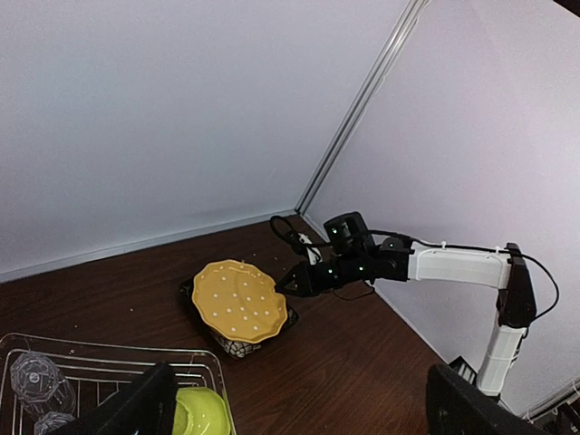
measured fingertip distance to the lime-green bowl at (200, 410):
312 millimetres.
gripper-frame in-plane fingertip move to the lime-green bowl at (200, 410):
Left: 123 millimetres and down: 254 millimetres.
